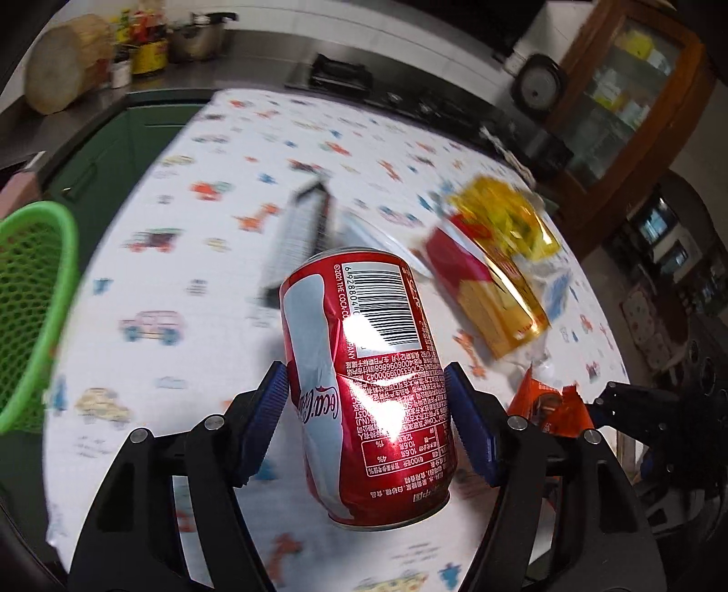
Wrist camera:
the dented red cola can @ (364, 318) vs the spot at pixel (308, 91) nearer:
The dented red cola can @ (364, 318)
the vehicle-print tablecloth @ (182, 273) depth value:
7.6 inches
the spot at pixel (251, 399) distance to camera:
3.5 inches
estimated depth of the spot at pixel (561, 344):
12.3 inches
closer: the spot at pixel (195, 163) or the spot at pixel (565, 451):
The spot at pixel (565, 451)
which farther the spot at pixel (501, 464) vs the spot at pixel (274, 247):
The spot at pixel (274, 247)
